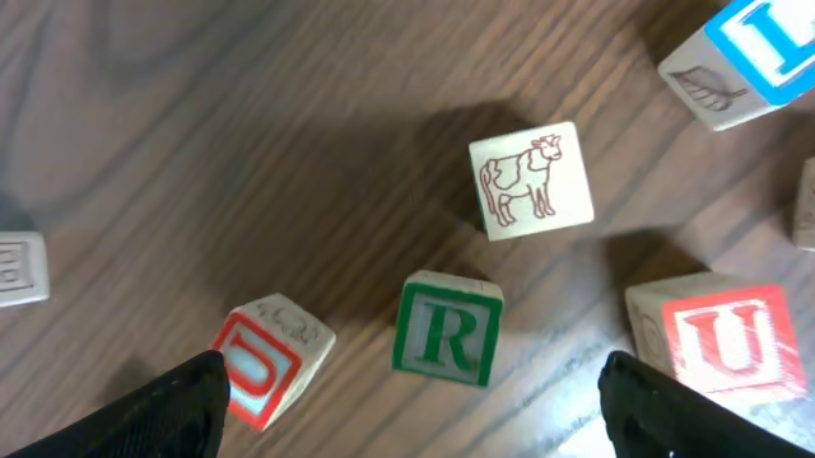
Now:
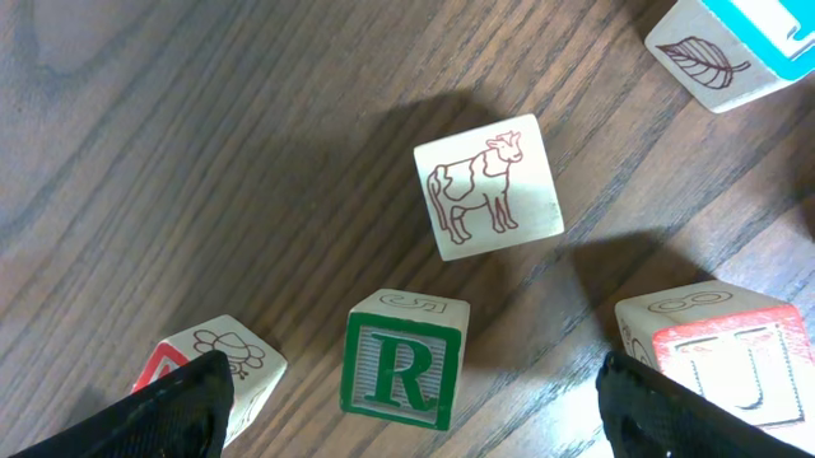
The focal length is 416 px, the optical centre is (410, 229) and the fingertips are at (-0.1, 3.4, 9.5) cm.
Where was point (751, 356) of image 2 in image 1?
[743, 327]
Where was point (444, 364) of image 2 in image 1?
[487, 330]
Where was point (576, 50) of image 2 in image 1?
[600, 72]
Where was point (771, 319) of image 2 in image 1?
[759, 297]
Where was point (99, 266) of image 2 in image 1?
[152, 244]
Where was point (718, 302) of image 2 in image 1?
[716, 284]
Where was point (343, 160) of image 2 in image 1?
[392, 154]
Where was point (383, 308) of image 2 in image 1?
[434, 280]
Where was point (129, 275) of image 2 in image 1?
[180, 253]
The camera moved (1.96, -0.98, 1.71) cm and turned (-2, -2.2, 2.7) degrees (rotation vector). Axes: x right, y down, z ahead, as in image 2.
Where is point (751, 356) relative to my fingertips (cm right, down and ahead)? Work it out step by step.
In image 1: (743, 327)
Lens distortion: small
Corrected for the turn = (743, 327) rotated by (2, 2.2, -2.7) degrees = (772, 298)
Parallax in y = 298 - 356 = -58 px
Pixels from centre = 298 - 229 = 69 px
Depth = (focal length * move down - pixels from centre * move ahead) / parallax = (416 * (-0.98) - 69 * 1.71) / (-58) = (-407.68 - 117.99) / (-58) = -525.67 / (-58) = 9.1 cm
Right of the camera ~ 7.6 cm
Down from the camera ~ 2.8 cm
From the fingertips = (right, down, depth) - fingertips = (7.6, 2.8, 9.1) - (-0.1, 3.4, 9.5) = (7.7, -0.6, -0.4) cm
Would the fingertips close on that exact spot? no
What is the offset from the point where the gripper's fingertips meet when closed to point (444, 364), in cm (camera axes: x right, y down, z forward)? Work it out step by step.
In image 1: (487, 330)
Lens distortion: small
Corrected for the turn = (487, 330) rotated by (2, 2.2, -2.7) degrees = (507, 311)
Parallax in x = 507 - 444 = 63 px
Pixels from centre = 507 - 410 = 97 px
Depth = (focal length * move right - pixels from centre * move ahead) / parallax = (416 * 1.96 - 97 * 1.71) / 63 = (815.36 - 165.87) / 63 = 649.49 / 63 = 10.3 cm
Right of the camera = (x - centre x) * depth / focal length = (444 - 410) * 10.3 / 416 = 0.8 cm
Down from the camera = (y - centre y) * depth / focal length = (364 - 229) * 10.3 / 416 = 3.3 cm
From the fingertips = (right, down, depth) - fingertips = (0.8, 3.3, 10.3) - (-0.1, 3.4, 9.5) = (0.9, -0.1, 0.8) cm
Would the fingertips close on that exact spot? maybe
